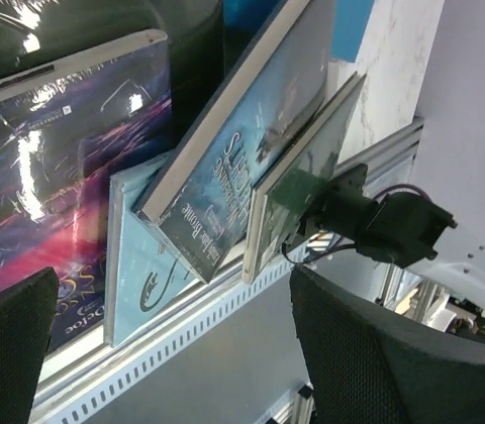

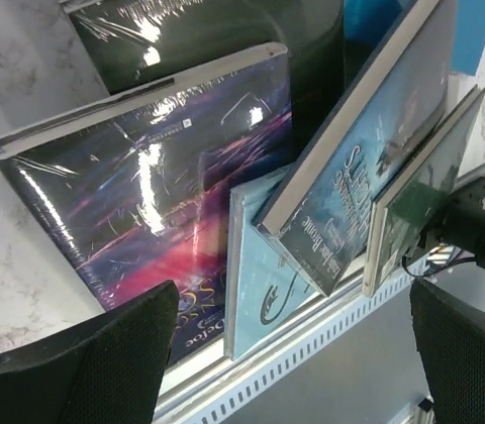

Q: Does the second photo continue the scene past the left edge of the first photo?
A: yes
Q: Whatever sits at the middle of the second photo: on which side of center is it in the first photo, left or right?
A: left
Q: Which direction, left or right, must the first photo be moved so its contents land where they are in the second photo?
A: right
